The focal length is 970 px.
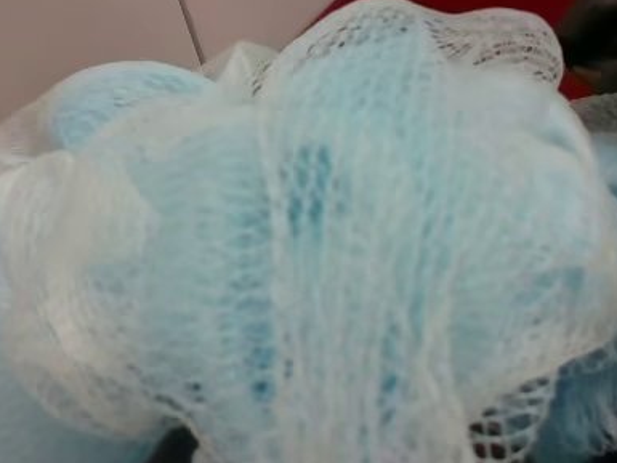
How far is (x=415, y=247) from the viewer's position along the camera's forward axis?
0.283 ft

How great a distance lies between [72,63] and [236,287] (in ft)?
0.845

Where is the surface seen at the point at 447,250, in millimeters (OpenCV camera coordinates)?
(12, 2, 87)

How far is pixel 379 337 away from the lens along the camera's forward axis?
83 mm

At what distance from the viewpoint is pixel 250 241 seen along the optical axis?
87mm

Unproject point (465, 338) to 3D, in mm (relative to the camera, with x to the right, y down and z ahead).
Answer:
(14, 9, 86)

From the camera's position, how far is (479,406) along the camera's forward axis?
8.6cm

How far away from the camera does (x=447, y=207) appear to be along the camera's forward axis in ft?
0.289

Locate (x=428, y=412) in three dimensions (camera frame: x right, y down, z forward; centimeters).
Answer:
(1.0, 1.5, 8.2)

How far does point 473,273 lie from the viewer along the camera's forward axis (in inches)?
3.43

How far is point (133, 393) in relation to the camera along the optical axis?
0.089m

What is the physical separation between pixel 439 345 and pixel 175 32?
0.290 m

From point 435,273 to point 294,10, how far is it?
333 millimetres

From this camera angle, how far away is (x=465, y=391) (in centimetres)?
8.6

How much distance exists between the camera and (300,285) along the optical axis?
8.5 centimetres
